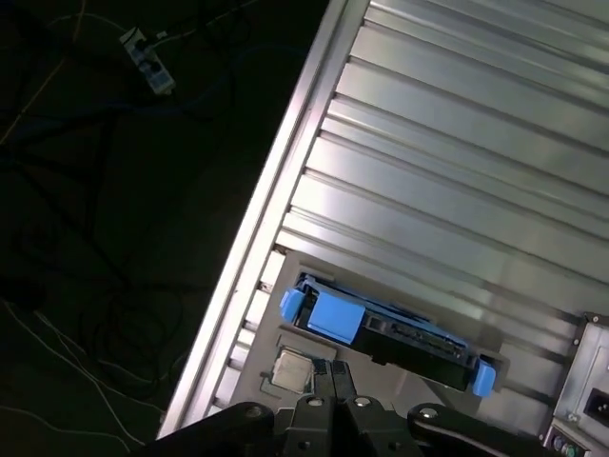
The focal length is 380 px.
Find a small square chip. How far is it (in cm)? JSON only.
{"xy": [288, 369], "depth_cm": 34.0}
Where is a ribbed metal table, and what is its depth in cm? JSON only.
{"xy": [456, 144], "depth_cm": 36.4}
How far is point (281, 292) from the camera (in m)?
0.355
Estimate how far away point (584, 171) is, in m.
0.359
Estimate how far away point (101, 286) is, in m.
1.213
